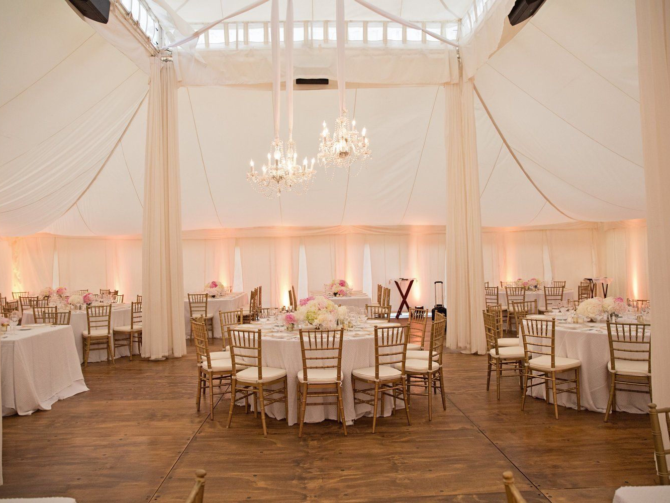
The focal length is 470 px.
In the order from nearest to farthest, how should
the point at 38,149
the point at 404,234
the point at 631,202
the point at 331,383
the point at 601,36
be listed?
the point at 331,383, the point at 601,36, the point at 38,149, the point at 631,202, the point at 404,234

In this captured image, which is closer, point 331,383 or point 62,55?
point 331,383

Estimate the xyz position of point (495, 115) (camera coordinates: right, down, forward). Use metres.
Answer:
(3.00, -2.54, 8.76)

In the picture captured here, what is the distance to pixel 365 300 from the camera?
33.2 ft

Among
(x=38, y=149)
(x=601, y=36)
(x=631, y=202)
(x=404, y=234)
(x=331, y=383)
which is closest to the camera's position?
(x=331, y=383)

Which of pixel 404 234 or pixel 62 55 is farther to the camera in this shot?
pixel 404 234

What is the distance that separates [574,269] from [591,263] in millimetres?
526

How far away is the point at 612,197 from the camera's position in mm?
9587

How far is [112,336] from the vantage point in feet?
25.5

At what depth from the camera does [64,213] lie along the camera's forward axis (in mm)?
11010

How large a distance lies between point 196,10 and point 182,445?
7.03 meters

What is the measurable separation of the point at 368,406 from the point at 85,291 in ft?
32.2

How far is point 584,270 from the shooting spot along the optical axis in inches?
563

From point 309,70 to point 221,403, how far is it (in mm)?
5422

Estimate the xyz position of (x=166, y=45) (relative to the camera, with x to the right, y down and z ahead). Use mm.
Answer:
(-2813, -3427, 7750)

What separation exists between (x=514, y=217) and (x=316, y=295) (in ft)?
19.9

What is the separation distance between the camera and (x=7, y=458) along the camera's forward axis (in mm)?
3776

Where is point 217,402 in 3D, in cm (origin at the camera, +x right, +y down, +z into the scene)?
(-134, 173, 535)

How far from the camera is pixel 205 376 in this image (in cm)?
577

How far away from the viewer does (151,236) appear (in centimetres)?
766

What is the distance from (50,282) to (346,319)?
1121 centimetres

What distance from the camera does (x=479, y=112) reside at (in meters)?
9.24

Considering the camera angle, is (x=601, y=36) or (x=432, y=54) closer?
(x=601, y=36)
